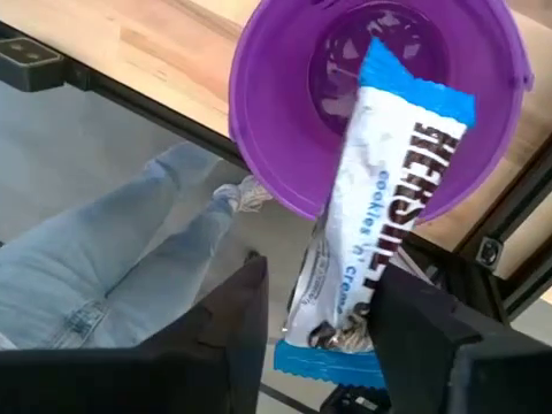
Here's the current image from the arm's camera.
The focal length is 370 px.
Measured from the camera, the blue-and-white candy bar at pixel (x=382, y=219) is 0.079 m away.
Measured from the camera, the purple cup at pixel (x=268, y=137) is 0.238 m away.
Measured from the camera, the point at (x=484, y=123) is 0.189 m away.
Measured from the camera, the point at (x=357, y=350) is 0.093 m away.
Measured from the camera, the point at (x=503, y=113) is 0.178 m away.
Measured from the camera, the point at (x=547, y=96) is 0.262 m away.
